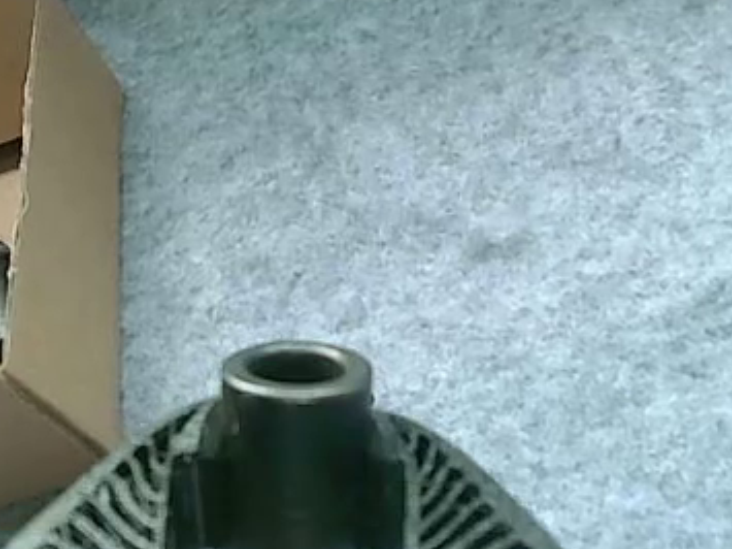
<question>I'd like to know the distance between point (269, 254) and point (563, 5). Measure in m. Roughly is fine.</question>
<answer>Approx. 0.12m.</answer>
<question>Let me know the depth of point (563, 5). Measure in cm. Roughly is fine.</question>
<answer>Approx. 28cm.</answer>
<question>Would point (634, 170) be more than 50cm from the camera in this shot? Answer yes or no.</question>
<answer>No.</answer>
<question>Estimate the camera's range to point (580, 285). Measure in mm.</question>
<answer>Approx. 220mm.</answer>
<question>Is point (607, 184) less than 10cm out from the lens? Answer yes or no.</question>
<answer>No.</answer>
